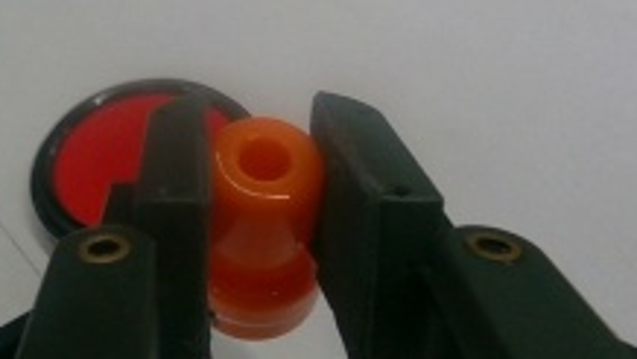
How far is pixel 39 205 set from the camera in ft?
0.548

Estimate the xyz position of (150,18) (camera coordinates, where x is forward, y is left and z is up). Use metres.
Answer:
(0.243, 0.067, 0.064)

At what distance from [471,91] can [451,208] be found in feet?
0.169

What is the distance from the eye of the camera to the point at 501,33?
24.3 cm

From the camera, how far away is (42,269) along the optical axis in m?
0.169

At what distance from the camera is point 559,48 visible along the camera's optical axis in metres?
0.239

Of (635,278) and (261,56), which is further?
(261,56)

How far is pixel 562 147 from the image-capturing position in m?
0.208

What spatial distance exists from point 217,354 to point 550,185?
0.352 feet

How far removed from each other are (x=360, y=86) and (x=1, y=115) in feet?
0.412

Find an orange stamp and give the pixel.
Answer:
[261,232]

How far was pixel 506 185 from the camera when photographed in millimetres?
197

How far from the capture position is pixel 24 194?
185 mm

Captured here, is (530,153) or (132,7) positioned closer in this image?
(530,153)

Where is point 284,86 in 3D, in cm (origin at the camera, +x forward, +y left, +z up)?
(22.1, 1.2, 3.3)

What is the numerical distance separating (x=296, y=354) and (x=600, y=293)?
0.078 metres

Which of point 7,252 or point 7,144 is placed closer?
point 7,252

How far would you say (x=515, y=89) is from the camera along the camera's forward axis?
224mm
